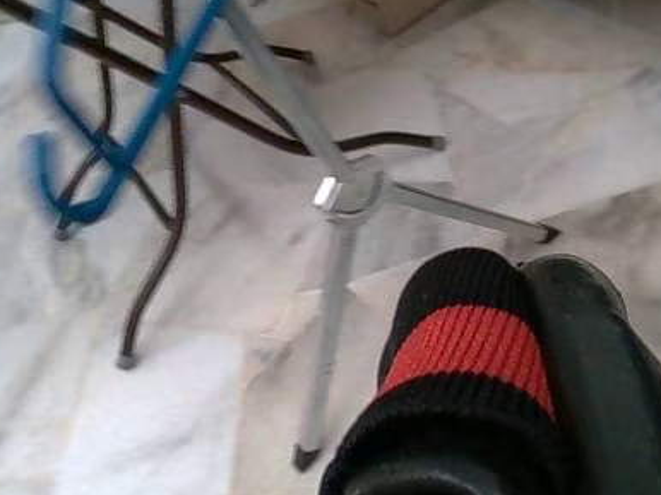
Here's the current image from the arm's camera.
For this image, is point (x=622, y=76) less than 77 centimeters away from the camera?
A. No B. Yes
A. No

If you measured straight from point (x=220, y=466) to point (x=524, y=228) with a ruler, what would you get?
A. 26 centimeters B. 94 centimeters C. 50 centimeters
C. 50 centimeters

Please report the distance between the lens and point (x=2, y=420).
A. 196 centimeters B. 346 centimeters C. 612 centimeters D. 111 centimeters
D. 111 centimeters

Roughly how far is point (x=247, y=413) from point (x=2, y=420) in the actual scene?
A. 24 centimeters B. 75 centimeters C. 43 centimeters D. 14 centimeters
C. 43 centimeters

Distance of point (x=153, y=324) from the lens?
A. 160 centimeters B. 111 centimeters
B. 111 centimeters

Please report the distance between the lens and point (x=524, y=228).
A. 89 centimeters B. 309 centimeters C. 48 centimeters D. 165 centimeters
A. 89 centimeters

